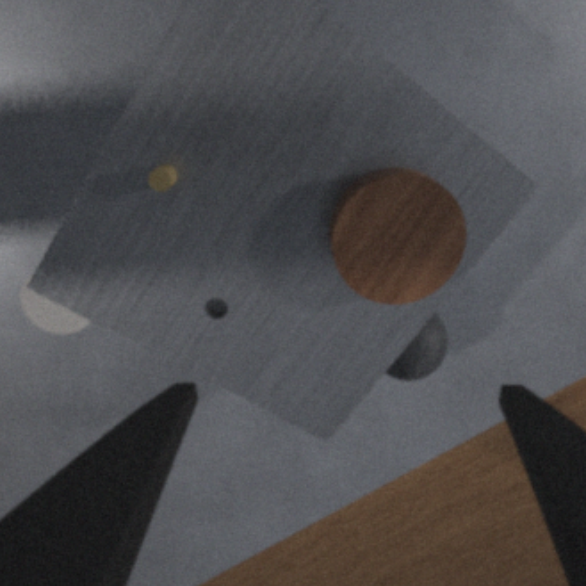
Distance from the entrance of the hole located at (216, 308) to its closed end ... 0.7 centimetres
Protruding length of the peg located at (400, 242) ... 1.4 centimetres
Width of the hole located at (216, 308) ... 0.9 centimetres
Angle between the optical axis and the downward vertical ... 23°
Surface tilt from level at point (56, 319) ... 0°
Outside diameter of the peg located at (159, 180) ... 0.8 centimetres
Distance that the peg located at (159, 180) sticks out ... 1.0 centimetres
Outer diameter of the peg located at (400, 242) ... 5.1 centimetres
